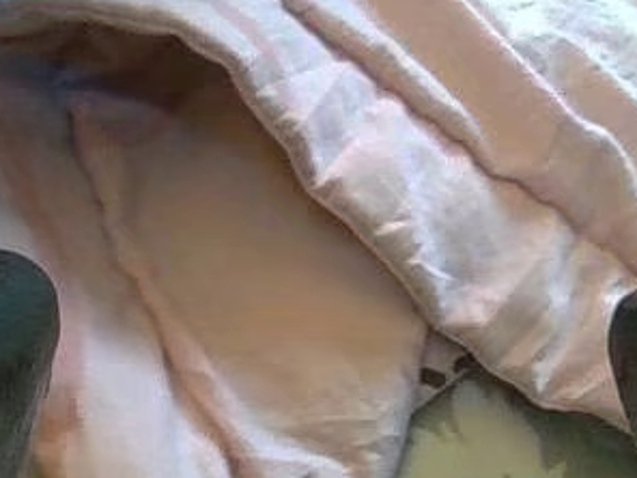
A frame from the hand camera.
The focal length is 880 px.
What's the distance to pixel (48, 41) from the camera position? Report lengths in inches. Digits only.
8.9
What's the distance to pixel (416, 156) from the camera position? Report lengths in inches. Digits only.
9.6
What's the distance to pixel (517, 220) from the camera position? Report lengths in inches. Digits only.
10.0
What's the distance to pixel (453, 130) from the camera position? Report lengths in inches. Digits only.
10.2
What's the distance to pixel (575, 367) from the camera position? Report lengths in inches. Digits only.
9.5
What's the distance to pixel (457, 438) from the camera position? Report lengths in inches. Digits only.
9.8
